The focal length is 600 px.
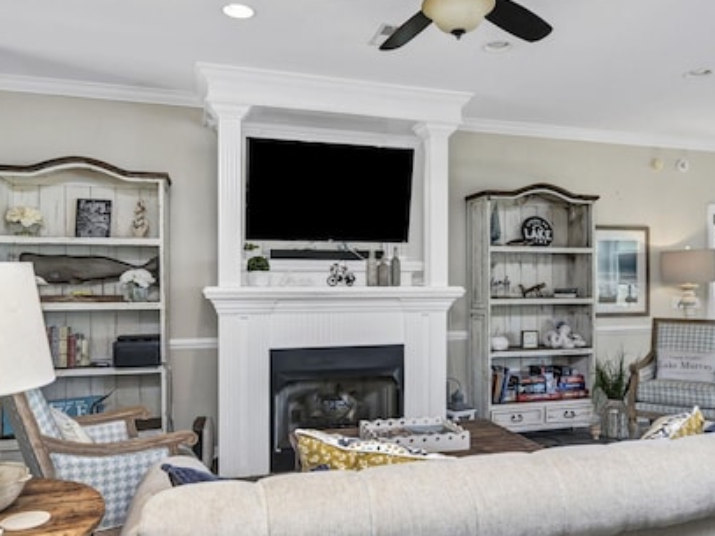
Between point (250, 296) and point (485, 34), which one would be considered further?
point (250, 296)

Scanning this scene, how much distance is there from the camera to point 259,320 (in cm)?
396

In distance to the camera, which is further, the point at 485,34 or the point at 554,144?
the point at 554,144

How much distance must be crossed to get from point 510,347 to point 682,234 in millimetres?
2140

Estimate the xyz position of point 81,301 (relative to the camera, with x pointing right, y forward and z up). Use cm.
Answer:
(-171, 381, -20)

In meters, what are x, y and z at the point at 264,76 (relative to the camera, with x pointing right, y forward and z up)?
(-0.58, 3.75, 1.21)

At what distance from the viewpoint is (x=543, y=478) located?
1.28 meters

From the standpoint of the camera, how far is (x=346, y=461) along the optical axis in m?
1.62

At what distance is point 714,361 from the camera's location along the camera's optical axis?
4546 mm

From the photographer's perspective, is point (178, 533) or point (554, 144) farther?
point (554, 144)

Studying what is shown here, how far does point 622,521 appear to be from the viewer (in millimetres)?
1290

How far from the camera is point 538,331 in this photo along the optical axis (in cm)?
513

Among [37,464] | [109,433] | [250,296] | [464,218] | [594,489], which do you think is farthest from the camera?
[464,218]

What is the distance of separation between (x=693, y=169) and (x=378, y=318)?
3.61 meters

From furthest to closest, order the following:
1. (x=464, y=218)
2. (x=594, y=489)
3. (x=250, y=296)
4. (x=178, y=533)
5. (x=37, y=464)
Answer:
(x=464, y=218), (x=250, y=296), (x=37, y=464), (x=594, y=489), (x=178, y=533)

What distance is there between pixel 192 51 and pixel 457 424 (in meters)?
2.58

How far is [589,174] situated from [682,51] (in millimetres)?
2067

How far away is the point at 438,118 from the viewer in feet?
13.7

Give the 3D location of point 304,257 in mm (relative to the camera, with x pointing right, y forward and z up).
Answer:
(-380, 4403, 80)

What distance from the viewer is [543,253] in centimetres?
516

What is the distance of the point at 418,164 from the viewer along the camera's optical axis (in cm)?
468

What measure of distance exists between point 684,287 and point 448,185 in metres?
2.55

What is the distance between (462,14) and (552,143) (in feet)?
11.2
